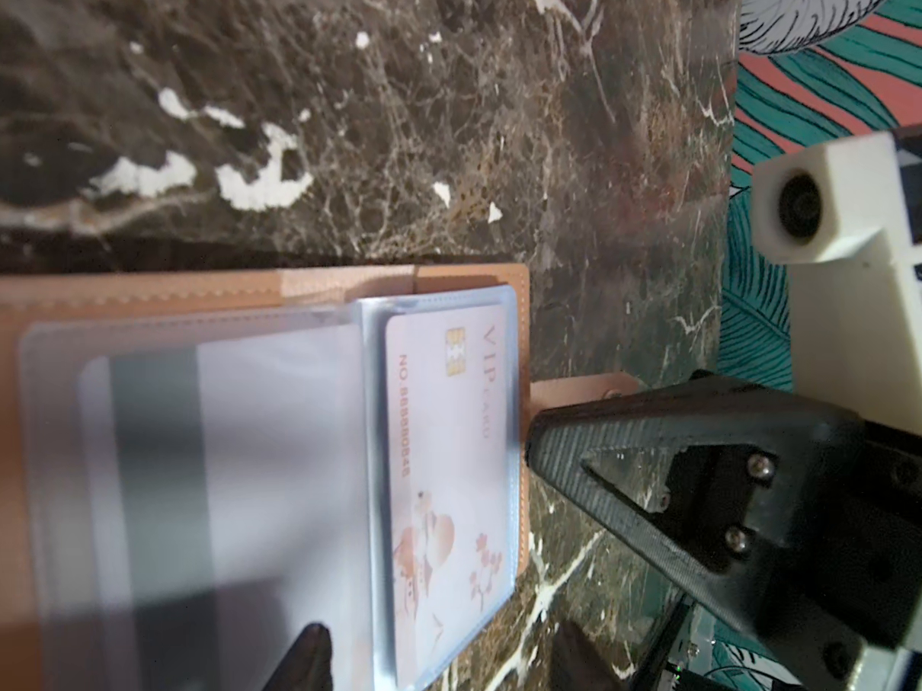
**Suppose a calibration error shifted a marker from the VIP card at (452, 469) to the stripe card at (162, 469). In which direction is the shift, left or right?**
left

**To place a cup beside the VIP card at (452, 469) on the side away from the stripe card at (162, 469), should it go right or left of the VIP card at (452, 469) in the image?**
right

